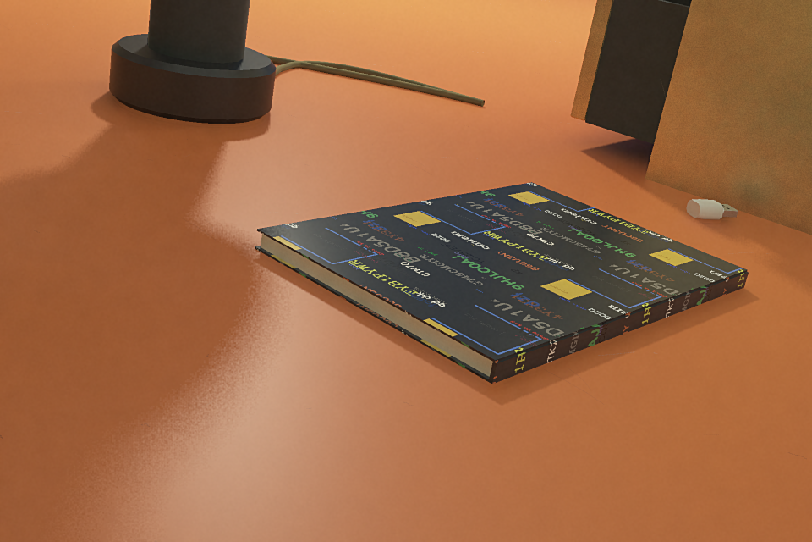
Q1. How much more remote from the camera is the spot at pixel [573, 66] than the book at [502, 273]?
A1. 63.4 cm

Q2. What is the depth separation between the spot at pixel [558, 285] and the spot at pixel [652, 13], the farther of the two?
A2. 24.9 cm

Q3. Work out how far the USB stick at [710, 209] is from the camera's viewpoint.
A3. 64.6 cm

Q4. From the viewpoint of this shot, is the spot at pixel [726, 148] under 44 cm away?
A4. no

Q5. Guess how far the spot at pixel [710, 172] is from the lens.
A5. 69.2 cm

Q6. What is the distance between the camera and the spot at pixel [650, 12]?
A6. 72.5 cm

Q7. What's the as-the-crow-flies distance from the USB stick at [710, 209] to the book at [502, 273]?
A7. 22.6 cm

